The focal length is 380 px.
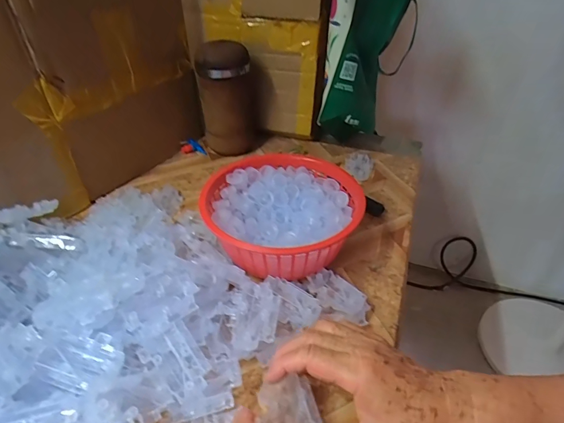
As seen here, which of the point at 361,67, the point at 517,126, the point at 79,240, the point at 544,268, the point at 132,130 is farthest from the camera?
the point at 544,268

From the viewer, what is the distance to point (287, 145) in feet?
2.463

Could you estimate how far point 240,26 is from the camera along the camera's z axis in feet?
2.175

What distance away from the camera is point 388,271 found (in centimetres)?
46.1

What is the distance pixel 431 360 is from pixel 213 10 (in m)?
1.151

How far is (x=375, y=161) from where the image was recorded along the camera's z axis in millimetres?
671

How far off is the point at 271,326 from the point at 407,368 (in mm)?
126

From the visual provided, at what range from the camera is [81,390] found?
0.968 ft

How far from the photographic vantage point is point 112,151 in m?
0.597

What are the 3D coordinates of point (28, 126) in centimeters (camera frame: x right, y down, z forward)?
(-30.7, -10.3, 46.4)

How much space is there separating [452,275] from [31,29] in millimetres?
1525

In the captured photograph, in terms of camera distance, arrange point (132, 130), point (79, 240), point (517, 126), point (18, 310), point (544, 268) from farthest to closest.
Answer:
1. point (544, 268)
2. point (517, 126)
3. point (132, 130)
4. point (79, 240)
5. point (18, 310)

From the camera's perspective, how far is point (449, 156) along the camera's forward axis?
134.2 centimetres

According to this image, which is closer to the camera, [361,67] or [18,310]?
[18,310]

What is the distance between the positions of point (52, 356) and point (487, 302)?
1.466m

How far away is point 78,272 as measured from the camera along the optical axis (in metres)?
0.402

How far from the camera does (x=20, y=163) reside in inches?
18.47

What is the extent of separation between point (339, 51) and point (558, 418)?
54.6cm

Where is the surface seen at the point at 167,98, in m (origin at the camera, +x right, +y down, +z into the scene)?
(-0.193, -0.190, 0.645)

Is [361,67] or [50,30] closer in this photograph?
[50,30]

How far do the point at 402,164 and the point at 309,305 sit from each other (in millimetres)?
386

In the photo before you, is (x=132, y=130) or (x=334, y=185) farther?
(x=132, y=130)

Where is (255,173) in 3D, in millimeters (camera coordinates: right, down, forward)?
(-35, -50, 512)
